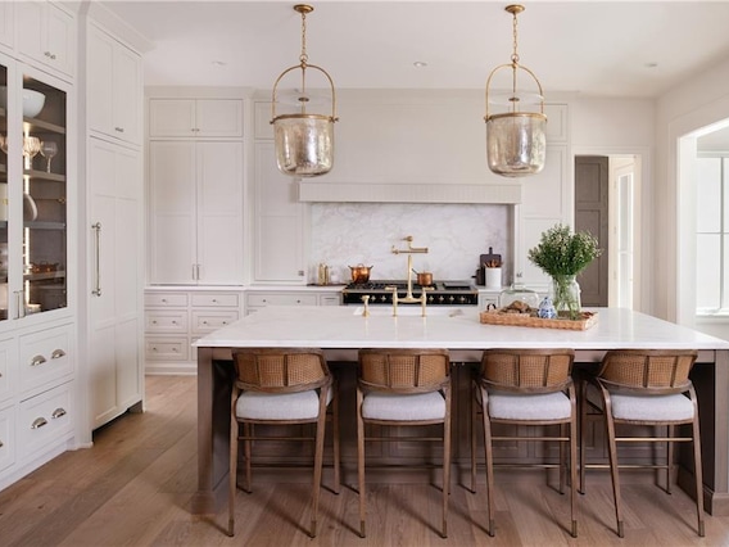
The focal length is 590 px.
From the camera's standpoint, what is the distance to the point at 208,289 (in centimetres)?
581

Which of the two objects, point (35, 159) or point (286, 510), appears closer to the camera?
point (286, 510)

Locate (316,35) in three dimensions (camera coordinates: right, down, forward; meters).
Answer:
(-0.36, -1.77, 4.40)

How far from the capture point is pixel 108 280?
4103 mm

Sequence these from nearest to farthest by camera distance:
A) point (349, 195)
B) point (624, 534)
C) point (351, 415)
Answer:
point (624, 534), point (351, 415), point (349, 195)

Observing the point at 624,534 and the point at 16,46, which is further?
the point at 16,46

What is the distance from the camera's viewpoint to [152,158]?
5.94 meters

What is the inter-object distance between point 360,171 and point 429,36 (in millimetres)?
1800

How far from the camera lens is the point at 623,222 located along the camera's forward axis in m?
7.19

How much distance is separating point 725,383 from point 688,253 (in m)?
3.35

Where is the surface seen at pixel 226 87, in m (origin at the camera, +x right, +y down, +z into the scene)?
(-1.36, -1.83, 5.84)

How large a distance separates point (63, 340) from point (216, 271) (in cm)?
236

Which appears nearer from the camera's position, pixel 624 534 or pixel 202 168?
pixel 624 534

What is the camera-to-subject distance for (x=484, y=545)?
257 cm

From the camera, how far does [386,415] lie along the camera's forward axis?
267cm

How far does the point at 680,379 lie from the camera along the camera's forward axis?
2.65 meters

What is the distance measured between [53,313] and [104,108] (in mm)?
1428

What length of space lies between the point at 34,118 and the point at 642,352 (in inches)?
136

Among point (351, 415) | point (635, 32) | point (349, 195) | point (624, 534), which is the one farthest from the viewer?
point (349, 195)

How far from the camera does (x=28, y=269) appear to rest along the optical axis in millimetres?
3366

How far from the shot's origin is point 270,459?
127 inches

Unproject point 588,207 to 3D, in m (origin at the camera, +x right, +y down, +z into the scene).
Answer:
(2.99, -0.88, 7.76)

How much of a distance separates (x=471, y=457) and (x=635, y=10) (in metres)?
3.09
